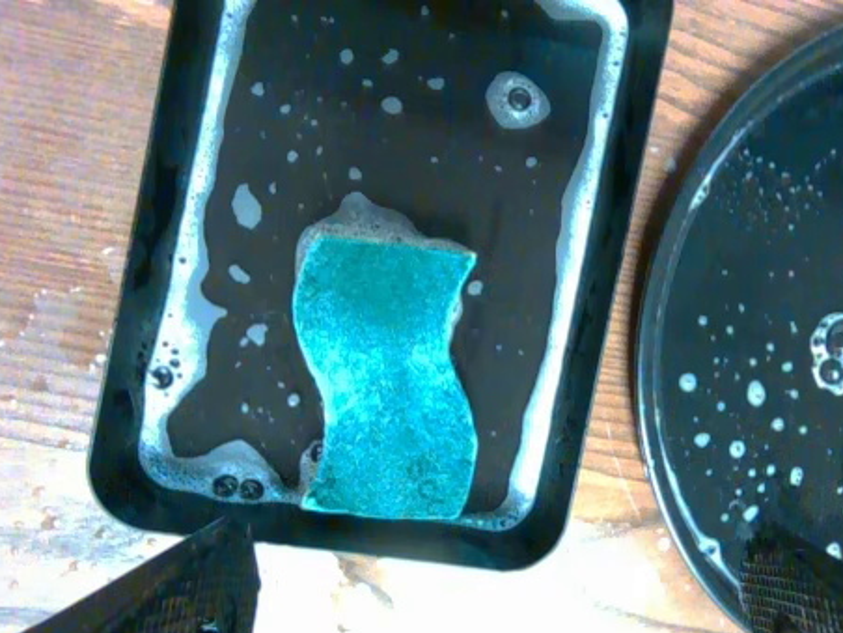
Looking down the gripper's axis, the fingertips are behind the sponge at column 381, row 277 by 16.2cm.
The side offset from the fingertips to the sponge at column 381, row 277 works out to 4.8cm to the left.
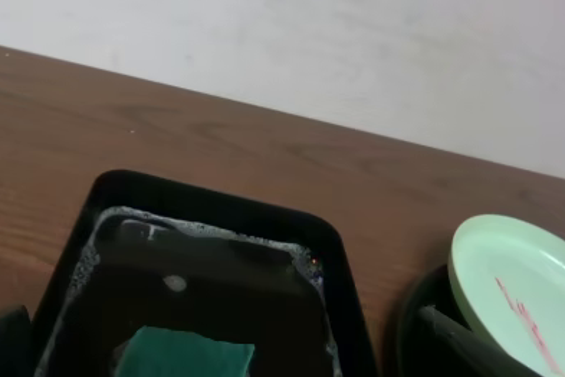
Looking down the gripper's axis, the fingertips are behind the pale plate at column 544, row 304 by 22.4cm.
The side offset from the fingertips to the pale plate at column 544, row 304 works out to 26.8cm to the right.
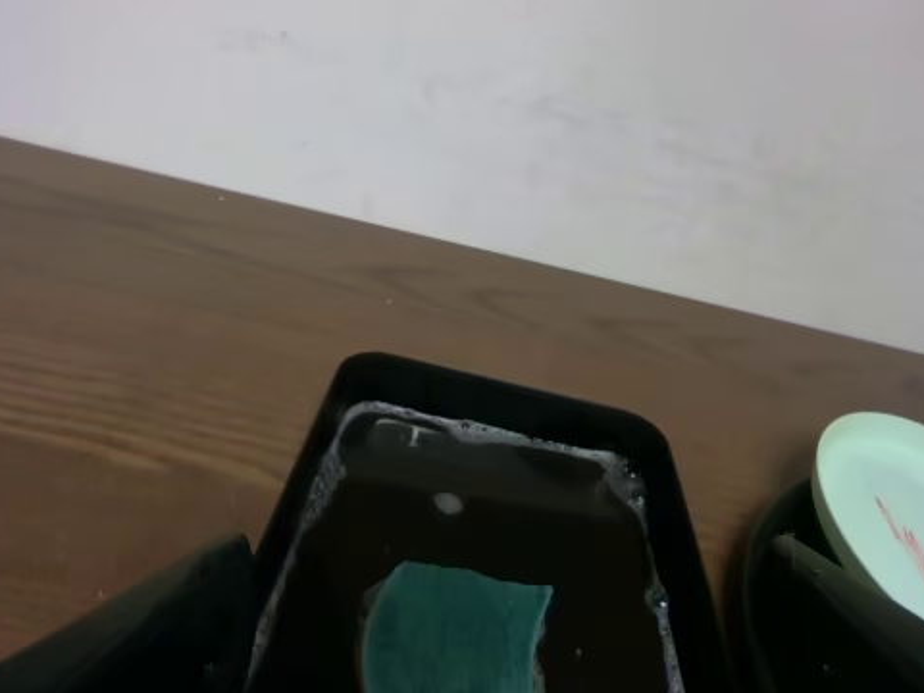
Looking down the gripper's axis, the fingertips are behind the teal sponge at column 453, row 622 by 11.0cm.
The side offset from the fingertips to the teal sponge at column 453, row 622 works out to 2.2cm to the left.
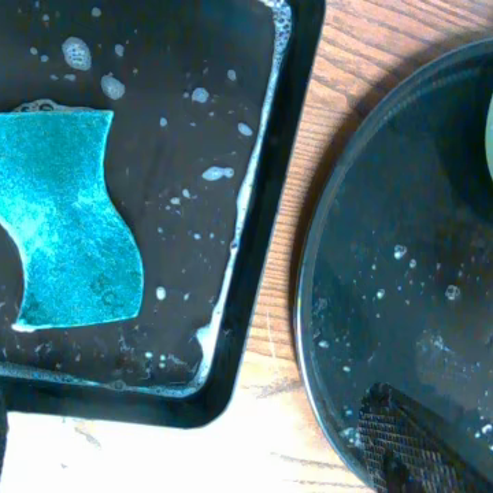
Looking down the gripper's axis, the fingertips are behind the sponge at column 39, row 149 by 17.4cm.
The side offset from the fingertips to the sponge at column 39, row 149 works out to 8.0cm to the left.
